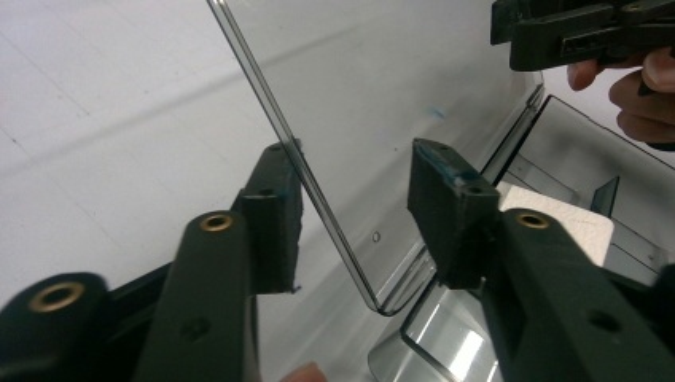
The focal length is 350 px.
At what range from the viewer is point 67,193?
0.142 metres

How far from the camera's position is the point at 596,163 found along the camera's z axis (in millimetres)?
254

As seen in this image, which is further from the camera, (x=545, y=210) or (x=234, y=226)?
(x=545, y=210)

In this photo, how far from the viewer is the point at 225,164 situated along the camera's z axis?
0.170m

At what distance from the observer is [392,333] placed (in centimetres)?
14.1

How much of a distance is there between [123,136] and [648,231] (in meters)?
0.312

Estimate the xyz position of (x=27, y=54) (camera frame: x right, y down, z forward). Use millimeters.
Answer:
(-162, -71, 180)

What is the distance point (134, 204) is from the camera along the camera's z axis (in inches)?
5.77

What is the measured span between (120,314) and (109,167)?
0.386ft

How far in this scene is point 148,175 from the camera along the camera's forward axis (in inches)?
6.14

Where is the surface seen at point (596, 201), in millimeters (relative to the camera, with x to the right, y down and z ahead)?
(158, 6, 209)

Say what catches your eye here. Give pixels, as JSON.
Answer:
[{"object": "lid", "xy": [382, 96]}]

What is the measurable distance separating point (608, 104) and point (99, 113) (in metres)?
0.401

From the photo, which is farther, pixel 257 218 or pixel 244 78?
pixel 244 78

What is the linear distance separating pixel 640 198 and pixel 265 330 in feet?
0.882

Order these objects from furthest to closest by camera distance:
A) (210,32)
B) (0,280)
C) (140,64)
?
(210,32) > (140,64) > (0,280)

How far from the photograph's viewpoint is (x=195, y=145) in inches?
6.78

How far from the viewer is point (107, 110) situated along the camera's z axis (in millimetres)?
172
